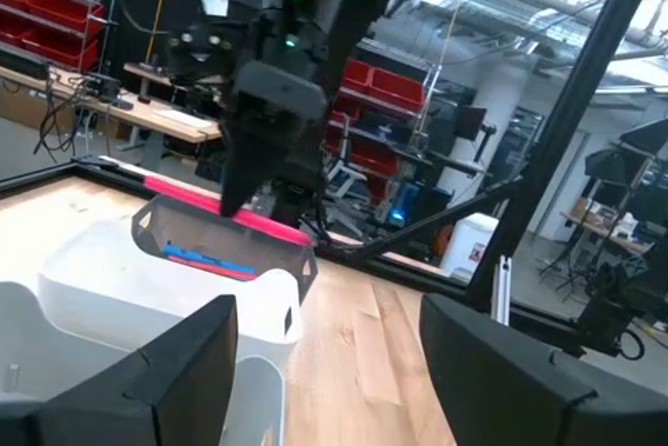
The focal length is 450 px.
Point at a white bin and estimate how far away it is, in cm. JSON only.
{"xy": [109, 271], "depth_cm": 39.5}
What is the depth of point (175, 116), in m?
2.211
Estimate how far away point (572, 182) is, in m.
4.673
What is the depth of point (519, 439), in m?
0.068
